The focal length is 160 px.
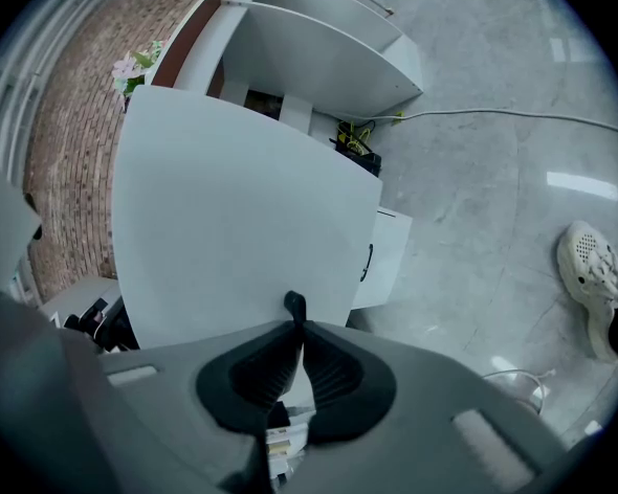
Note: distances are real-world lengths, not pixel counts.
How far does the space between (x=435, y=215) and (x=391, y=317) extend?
384mm

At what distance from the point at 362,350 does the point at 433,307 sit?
1.648ft

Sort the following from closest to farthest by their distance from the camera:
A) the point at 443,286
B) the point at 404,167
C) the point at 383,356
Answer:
1. the point at 383,356
2. the point at 443,286
3. the point at 404,167

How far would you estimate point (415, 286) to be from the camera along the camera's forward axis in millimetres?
466

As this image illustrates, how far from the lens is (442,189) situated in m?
0.397

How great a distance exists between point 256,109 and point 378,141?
0.650m

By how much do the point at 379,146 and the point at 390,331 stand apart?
785mm

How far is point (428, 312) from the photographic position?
0.409 metres

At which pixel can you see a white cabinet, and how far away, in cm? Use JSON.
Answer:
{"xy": [383, 264], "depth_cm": 49.3}

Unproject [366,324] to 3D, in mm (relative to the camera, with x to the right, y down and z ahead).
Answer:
(248, 336, 634)

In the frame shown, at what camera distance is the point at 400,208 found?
0.542 metres

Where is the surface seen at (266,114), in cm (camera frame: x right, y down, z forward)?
(-21.9, -71.3, 68.2)

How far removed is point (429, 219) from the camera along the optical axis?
43.8 cm

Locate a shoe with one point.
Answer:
(593, 281)

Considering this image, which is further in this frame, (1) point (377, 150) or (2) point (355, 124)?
(2) point (355, 124)

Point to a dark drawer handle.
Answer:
(294, 306)

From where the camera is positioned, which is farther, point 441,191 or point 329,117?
point 329,117

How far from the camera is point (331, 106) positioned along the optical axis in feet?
2.057

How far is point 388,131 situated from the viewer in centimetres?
57.9

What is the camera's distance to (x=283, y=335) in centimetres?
8.6
